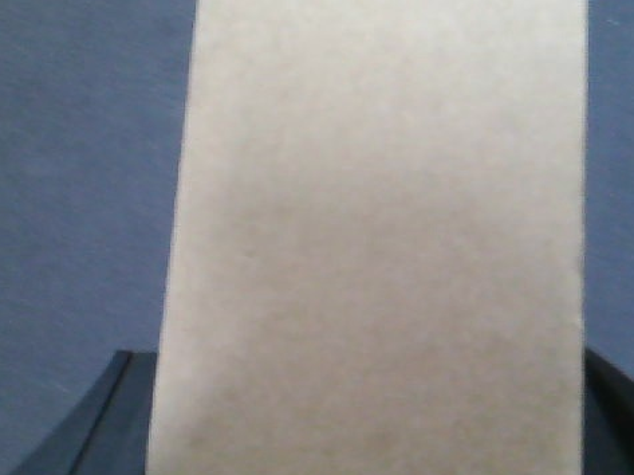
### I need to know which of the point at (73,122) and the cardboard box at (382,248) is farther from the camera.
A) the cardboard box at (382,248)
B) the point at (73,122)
B

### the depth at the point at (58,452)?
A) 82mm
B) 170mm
A

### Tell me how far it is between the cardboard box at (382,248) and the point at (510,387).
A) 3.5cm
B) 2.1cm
B

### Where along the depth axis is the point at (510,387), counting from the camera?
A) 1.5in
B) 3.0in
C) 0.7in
B

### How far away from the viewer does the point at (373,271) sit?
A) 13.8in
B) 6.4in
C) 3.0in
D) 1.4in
C

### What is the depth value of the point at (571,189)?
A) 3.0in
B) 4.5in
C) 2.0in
A

